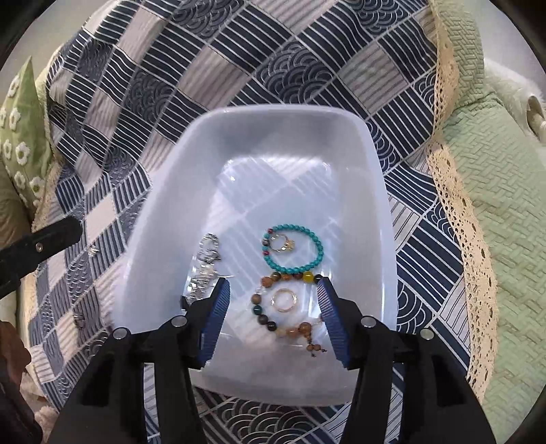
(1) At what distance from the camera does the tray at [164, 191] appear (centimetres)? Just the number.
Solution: 18.5
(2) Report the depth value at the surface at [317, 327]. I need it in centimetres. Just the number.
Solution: 17.0
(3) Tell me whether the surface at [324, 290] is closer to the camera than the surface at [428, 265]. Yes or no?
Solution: Yes
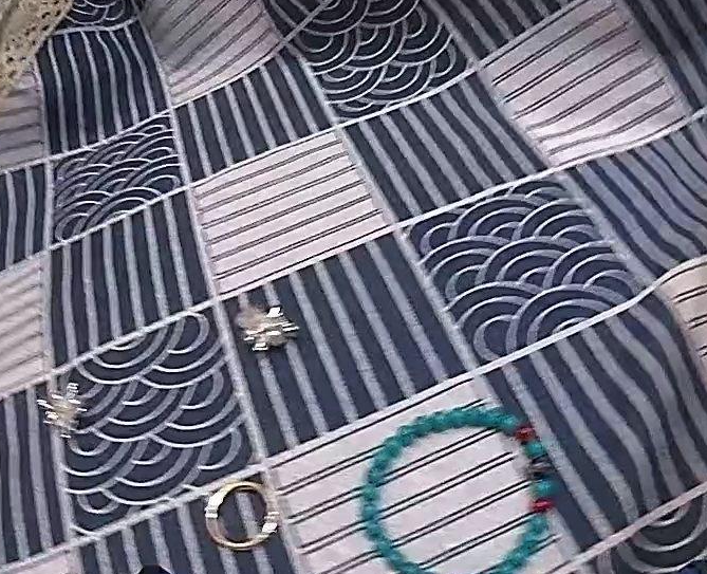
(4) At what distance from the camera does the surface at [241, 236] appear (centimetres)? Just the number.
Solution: 27.2
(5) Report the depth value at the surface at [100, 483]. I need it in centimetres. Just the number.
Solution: 21.1
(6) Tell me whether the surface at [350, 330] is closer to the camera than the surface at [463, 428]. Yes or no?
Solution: No
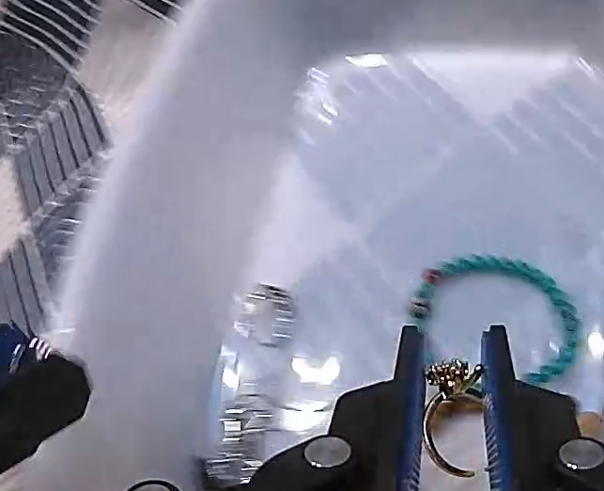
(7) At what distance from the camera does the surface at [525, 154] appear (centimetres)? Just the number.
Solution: 22.3
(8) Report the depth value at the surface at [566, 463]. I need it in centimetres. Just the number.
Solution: 7.3
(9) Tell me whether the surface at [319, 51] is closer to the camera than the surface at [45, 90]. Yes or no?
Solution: Yes
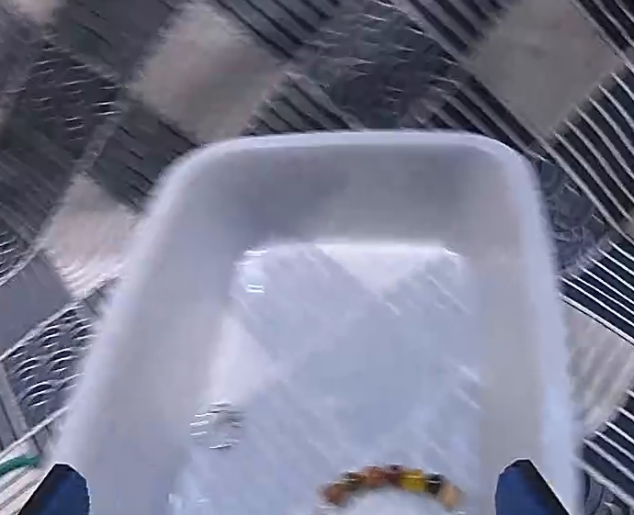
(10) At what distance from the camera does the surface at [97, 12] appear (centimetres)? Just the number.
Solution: 31.4
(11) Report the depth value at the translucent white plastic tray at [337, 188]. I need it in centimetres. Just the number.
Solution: 35.5
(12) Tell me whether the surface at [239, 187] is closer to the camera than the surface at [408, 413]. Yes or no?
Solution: No
